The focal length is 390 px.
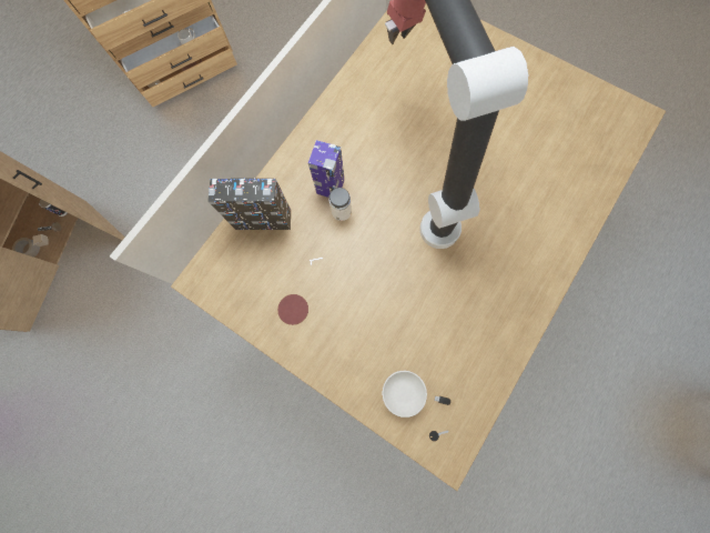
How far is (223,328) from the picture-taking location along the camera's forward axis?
1920 millimetres

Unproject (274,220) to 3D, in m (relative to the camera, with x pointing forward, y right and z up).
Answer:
(1.077, -0.223, 0.127)

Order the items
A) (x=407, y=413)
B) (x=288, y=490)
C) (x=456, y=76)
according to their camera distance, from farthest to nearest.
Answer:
(x=288, y=490) > (x=407, y=413) > (x=456, y=76)

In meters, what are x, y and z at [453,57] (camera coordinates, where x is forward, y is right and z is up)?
(0.656, 0.166, 0.353)

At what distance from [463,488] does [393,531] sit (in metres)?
0.357

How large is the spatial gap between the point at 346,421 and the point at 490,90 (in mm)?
1576

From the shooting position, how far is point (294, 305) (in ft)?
3.586

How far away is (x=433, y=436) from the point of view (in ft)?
3.287

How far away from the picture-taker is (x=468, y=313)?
3.540 ft

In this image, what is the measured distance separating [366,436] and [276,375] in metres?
0.505

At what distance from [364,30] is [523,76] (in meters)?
1.088

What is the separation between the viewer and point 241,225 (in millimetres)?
1123

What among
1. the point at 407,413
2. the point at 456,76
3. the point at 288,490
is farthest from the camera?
the point at 288,490

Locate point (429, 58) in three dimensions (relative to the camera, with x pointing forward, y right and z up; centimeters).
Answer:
(128.5, 24.8, 68.8)

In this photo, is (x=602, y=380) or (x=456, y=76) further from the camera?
(x=602, y=380)

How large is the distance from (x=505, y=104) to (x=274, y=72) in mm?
766

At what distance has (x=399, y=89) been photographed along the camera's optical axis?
126.0 centimetres

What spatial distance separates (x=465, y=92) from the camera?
608 millimetres

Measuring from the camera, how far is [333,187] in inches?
42.90

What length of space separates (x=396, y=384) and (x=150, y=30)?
209.2cm

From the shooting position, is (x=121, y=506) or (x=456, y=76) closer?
(x=456, y=76)

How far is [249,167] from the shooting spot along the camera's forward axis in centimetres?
130.4

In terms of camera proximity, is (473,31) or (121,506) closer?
(473,31)
